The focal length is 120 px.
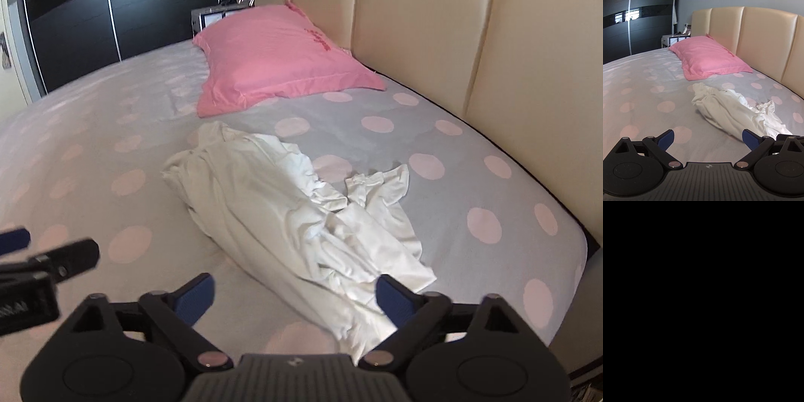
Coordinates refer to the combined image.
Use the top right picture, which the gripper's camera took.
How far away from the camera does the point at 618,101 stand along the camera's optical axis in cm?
44.8

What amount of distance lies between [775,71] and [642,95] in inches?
33.44

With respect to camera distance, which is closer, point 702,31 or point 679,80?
point 679,80

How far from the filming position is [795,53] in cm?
51.5

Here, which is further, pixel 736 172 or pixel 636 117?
pixel 636 117

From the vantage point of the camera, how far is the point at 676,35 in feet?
5.178

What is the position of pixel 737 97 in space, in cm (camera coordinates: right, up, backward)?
(12.8, 1.1, -42.2)

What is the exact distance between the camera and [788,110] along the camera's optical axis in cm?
45.0

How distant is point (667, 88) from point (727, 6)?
1121mm

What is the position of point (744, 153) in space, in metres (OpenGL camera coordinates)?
(0.116, -0.152, -0.288)

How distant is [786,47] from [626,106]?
969mm

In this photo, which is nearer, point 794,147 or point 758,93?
point 794,147

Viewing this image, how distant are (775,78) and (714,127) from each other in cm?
64.4

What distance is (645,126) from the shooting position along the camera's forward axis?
354mm

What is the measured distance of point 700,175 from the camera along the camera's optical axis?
5.1cm

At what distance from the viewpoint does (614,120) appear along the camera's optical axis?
352mm

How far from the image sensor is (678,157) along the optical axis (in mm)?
276
